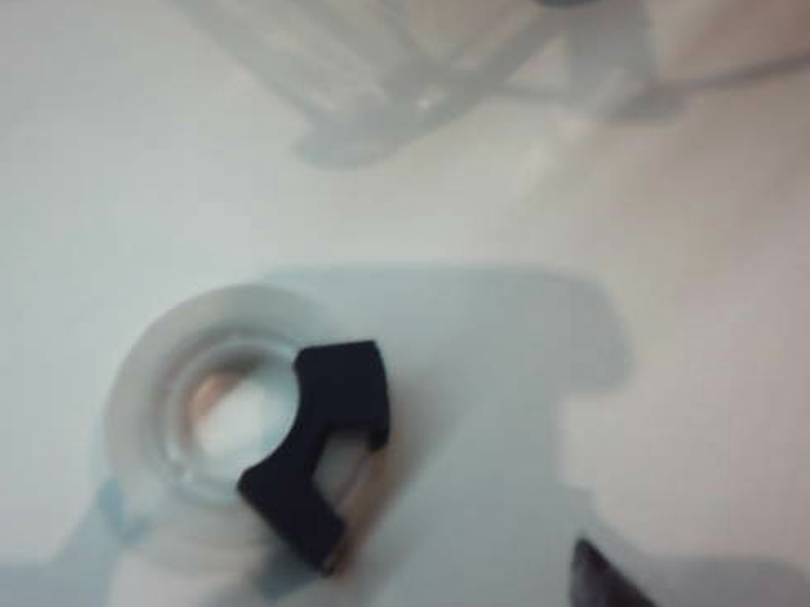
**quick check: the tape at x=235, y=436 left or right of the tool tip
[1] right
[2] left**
2

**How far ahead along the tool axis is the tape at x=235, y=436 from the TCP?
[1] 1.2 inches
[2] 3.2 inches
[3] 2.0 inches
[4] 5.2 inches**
3

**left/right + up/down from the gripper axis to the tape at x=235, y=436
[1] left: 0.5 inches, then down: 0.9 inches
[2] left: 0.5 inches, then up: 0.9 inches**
1

